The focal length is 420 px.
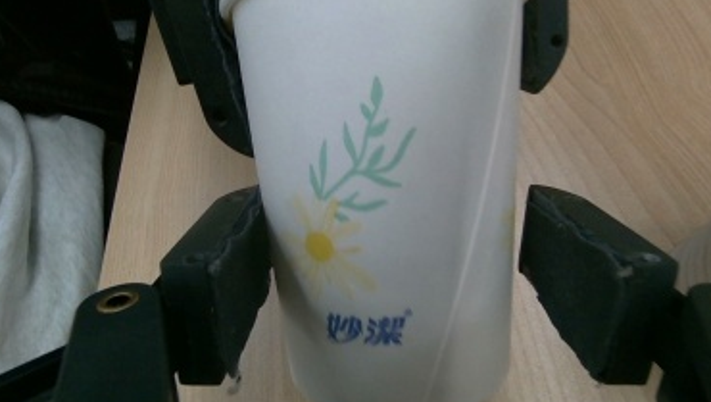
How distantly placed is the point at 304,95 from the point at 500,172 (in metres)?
0.04

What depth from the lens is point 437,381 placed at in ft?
0.26

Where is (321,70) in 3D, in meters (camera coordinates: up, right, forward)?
(0.021, -0.005, 0.066)

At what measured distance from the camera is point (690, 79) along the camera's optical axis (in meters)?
0.19

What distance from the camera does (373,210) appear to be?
0.07 m

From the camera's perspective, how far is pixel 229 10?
0.09m

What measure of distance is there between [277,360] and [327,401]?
89mm

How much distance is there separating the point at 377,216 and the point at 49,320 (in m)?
0.20

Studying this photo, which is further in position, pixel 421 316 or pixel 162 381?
pixel 421 316

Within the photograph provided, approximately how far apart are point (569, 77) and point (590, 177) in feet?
0.20

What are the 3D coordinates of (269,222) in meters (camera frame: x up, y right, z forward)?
(-0.004, -0.017, 0.083)

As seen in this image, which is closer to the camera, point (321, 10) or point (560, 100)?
point (321, 10)

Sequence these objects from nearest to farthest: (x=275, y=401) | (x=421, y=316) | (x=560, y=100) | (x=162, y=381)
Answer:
(x=162, y=381), (x=421, y=316), (x=275, y=401), (x=560, y=100)

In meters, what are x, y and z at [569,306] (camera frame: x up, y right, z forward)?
(-0.019, 0.039, 0.076)

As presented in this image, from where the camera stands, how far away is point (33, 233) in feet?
0.74

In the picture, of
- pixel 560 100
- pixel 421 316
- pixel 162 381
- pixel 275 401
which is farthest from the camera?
pixel 560 100

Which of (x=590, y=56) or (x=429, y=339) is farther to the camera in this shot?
(x=590, y=56)

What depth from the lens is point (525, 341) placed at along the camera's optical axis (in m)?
0.15

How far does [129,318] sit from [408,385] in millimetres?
49

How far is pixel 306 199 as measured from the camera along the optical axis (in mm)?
73

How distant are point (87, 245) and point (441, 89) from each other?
0.23 m

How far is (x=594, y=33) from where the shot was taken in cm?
21.8

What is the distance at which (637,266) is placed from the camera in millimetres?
61
